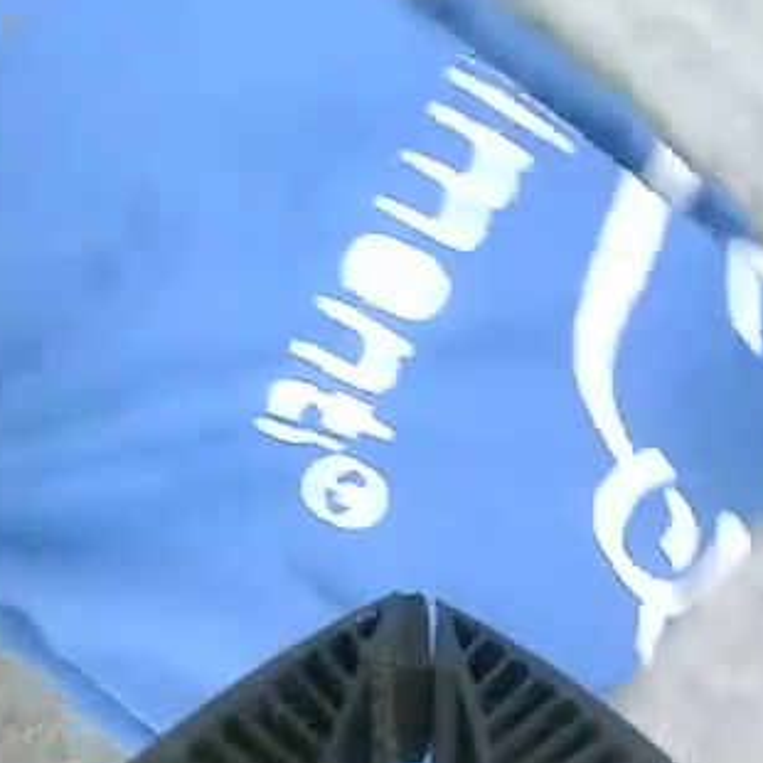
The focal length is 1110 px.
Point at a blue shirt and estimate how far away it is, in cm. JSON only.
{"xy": [180, 301], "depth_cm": 21.9}
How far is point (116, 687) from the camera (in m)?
0.239
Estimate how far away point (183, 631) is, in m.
0.236
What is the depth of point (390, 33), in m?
0.209
